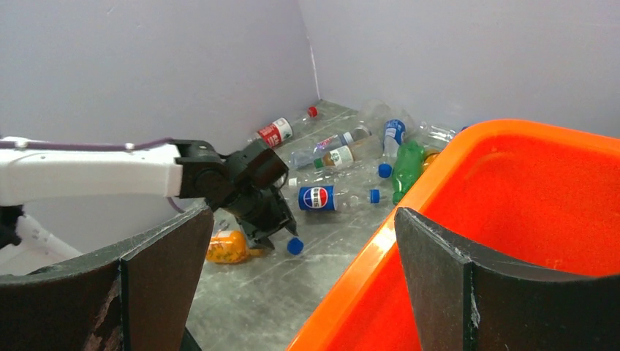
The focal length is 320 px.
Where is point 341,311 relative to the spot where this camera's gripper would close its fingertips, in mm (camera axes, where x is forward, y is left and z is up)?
(23, -20, -56)

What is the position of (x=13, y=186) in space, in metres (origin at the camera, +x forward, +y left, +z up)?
(0.316, 0.304, -0.012)

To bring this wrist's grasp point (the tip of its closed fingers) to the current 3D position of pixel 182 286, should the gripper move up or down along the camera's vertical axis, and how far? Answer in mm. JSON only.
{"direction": "down", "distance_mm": 23}

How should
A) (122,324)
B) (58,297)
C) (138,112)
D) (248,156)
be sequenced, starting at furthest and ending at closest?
(138,112) > (248,156) > (122,324) > (58,297)

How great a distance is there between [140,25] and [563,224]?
0.76 m

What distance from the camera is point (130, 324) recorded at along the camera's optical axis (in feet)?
0.28

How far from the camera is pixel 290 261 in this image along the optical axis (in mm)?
649

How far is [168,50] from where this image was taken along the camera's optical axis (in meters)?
0.69

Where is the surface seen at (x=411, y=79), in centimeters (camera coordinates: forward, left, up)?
(77.9, -23.7, 23.3)

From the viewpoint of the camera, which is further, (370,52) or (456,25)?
(370,52)

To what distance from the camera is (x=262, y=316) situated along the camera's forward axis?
579 mm

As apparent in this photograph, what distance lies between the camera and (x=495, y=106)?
66.8cm

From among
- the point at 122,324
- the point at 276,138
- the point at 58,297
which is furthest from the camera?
the point at 276,138

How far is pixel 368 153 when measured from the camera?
2.562 ft

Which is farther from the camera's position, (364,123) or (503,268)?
(364,123)

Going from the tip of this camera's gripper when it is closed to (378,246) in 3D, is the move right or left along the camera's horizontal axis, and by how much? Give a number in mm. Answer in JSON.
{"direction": "right", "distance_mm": 45}

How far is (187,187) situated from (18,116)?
40.2cm

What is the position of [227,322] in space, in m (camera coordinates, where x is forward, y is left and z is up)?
(0.587, 0.165, -0.275)

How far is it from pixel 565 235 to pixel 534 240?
2.5 centimetres

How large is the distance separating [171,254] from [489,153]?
0.24m

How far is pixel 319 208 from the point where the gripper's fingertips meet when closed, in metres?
0.55

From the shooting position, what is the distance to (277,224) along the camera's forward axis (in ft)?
1.83

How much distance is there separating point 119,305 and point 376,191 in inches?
24.99

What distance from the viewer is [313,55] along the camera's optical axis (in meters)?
0.99

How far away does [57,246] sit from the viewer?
0.40m

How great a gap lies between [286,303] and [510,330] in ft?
1.88

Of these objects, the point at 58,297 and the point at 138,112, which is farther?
the point at 138,112
